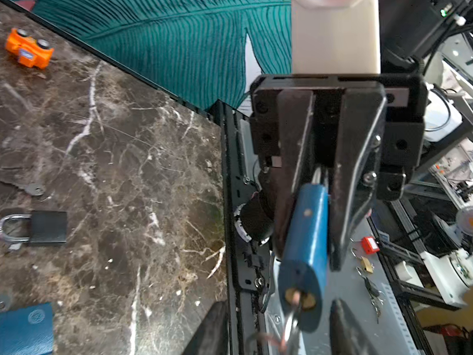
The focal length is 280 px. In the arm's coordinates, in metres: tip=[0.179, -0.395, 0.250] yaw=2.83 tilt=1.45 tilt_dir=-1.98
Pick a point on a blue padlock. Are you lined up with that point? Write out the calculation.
Blue padlock: at (306, 232)
Spot straight below the gripper: (273, 316)
Error right in the image: about -0.005 m, after correcting for the viewing angle (in raw pixels, the point is right of the landing spot)
Error up in the image: about 0.016 m
Image right, in the arm's axes = (cos(yaw), sin(yaw)) = (cos(2.83), sin(2.83)) = (-0.952, 0.307)
Image up, in the arm's axes = (-sin(yaw), cos(yaw)) = (-0.307, -0.952)
Move = error right * image right + error up * image up = -0.005 * (-0.952, 0.307) + 0.016 * (-0.307, -0.952) = (0.000, -0.017) m
New position = tip + move = (0.179, -0.395) + (0.000, -0.017) = (0.179, -0.412) m
Distance to move = sqrt(0.000^2 + (-0.017)^2) = 0.017 m
Lined up (within 0.02 m)? 0.017 < 0.02, so yes
